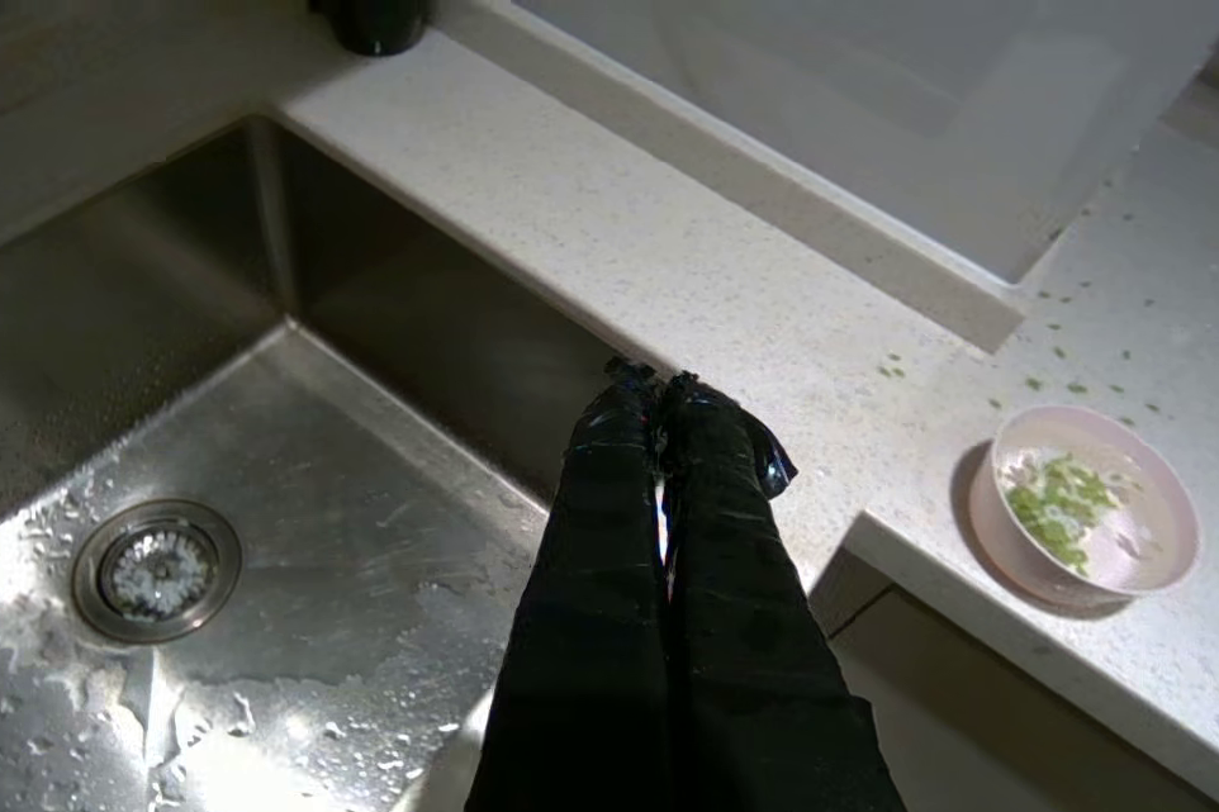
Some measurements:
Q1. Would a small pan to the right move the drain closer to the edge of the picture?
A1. yes

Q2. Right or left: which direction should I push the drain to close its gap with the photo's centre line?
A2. right

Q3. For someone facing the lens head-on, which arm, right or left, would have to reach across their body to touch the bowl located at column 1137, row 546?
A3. right

